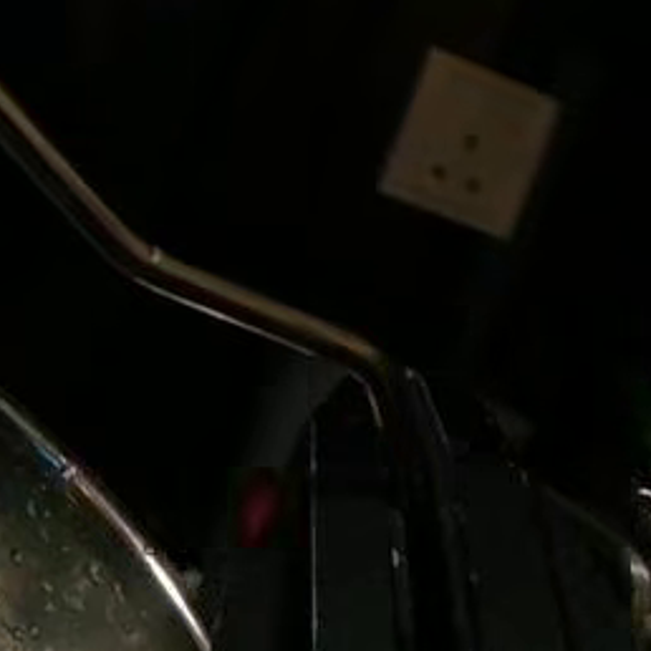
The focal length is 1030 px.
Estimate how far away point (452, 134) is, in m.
0.556
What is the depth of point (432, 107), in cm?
55.1
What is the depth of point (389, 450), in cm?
8.8
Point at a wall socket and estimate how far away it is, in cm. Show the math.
Pixel: (465, 142)
Opposite edges: (442, 216), (498, 73)
Apparent span = √((498 − 442)² + (216 − 73)²) = 154 px
True span ≈ 8.3 cm
Depth = focal length × true span ÷ apparent span = 1030 × 8.3 ÷ 154 = 55.5 cm
